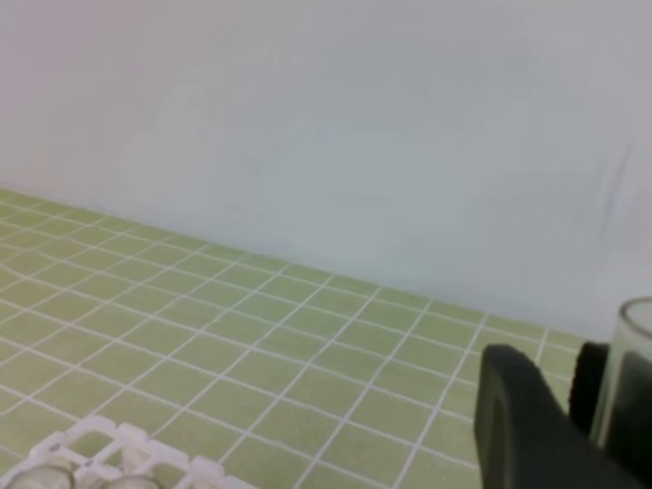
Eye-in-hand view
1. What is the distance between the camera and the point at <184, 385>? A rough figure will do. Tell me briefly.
It's about 41 centimetres away.
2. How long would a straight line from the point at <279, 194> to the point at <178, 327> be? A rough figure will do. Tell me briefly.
Somewhere around 17 centimetres.
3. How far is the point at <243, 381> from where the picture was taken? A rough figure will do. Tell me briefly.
Maybe 42 centimetres.
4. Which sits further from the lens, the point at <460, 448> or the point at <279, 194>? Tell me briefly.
The point at <279, 194>, I'd say.
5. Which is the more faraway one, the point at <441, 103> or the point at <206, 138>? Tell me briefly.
The point at <206, 138> is farther.
